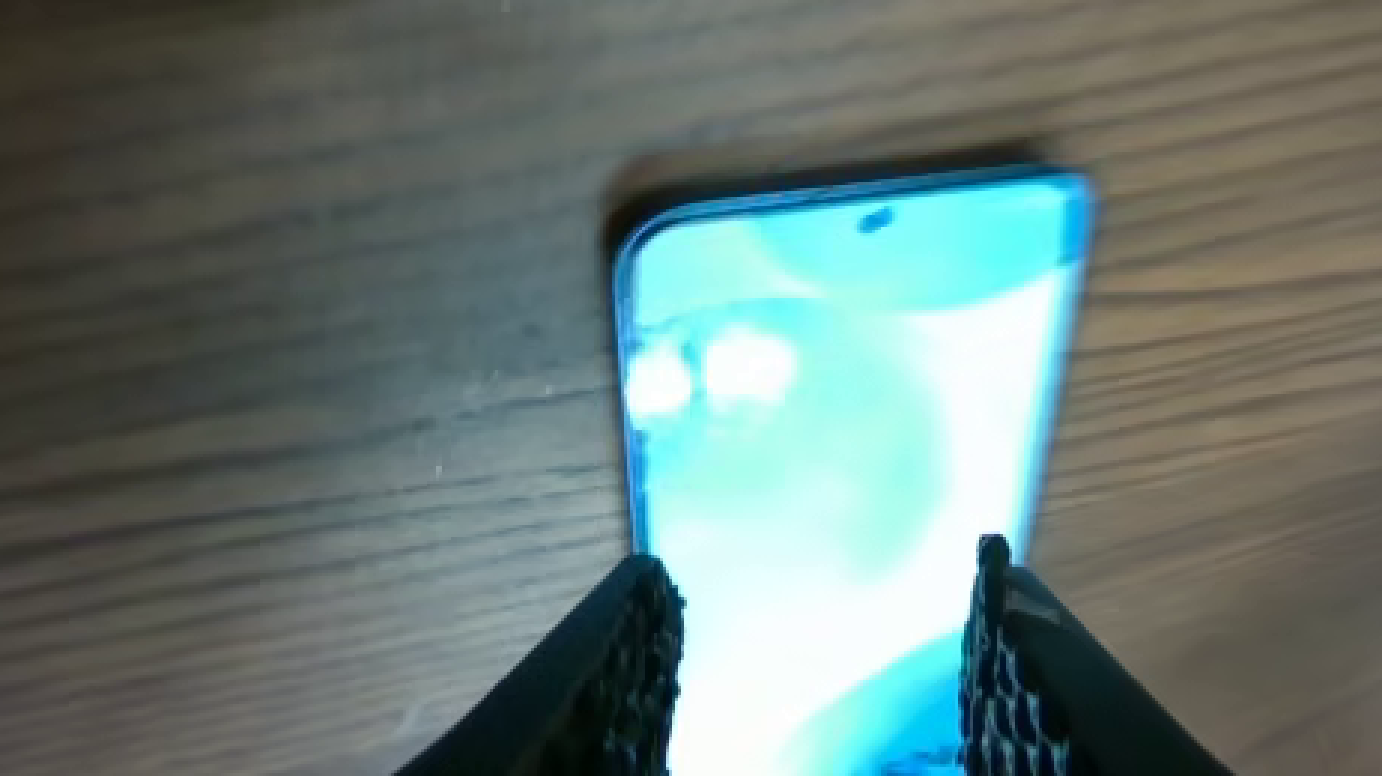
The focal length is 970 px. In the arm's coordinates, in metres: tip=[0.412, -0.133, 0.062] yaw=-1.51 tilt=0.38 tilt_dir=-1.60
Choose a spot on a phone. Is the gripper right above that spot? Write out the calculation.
Phone: at (843, 317)
Where the gripper would land: (682, 318)
Gap right in the picture ≈ 0.026 m
Gap up in the picture ≈ -0.006 m
Picture right, in the arm's axes = (cos(yaw), sin(yaw)) = (cos(-1.51), sin(-1.51)) = (0.061, -0.998)
Picture up, in the arm's axes = (-sin(yaw), cos(yaw)) = (0.998, 0.061)
Move = gap right * picture right + gap up * picture up = 0.026 * (0.061, -0.998) + (-0.006) * (0.998, 0.061) = (-0.004, -0.026) m
Target = tip + move = (0.412, -0.133) + (-0.004, -0.026) = (0.408, -0.159) m
Distance to move = sqrt((-0.004)^2 + (-0.026)^2) = 0.026 m
Lined up (within 0.02 m)? 0.026 >= 0.02, so no
